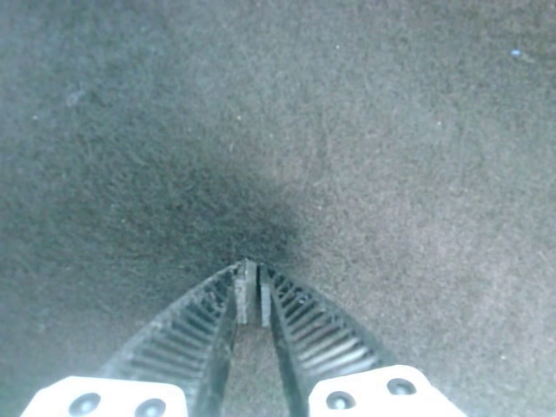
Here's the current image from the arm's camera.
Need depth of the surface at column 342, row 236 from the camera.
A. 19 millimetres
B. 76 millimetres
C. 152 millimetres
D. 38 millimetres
C
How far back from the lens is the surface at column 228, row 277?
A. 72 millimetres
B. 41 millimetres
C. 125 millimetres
C
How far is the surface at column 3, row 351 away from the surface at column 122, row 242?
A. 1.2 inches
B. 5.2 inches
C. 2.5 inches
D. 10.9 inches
C
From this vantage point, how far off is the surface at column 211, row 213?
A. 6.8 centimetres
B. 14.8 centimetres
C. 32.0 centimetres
B
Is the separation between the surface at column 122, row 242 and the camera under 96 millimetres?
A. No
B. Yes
A
